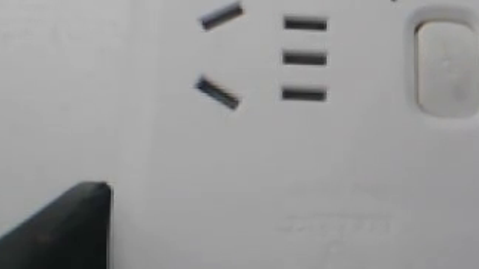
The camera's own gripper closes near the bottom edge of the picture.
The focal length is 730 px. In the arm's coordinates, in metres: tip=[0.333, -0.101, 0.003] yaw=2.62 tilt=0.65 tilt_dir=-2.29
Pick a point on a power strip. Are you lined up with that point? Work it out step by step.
Power strip: at (331, 150)
Where the gripper would land if lowered straight down: (338, 264)
Gap right in the image ≈ -0.003 m
Gap up in the image ≈ 0.017 m
Image right, in the arm's axes = (cos(yaw), sin(yaw)) = (cos(2.62), sin(2.62)) = (-0.867, 0.498)
Image up, in the arm's axes = (-sin(yaw), cos(yaw)) = (-0.498, -0.867)
Move = gap right × image right + gap up × image up = -0.003 × (-0.867, 0.498) + 0.017 × (-0.498, -0.867) = (-0.006, -0.016) m
New position = tip + move = (0.333, -0.101) + (-0.006, -0.016) = (0.327, -0.117) m
Length of the move = √((-0.006)² + (-0.016)²) = 0.017 m
Lined up (within 0.02 m)? 0.017 < 0.02, so yes
